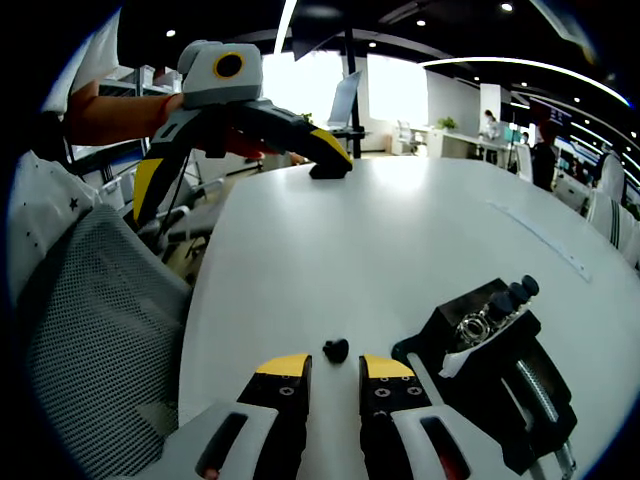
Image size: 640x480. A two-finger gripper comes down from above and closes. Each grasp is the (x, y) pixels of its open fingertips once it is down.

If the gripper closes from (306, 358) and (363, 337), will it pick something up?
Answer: Yes

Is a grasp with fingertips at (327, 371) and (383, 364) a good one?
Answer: No

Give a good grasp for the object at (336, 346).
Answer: [[309, 352], [362, 348]]

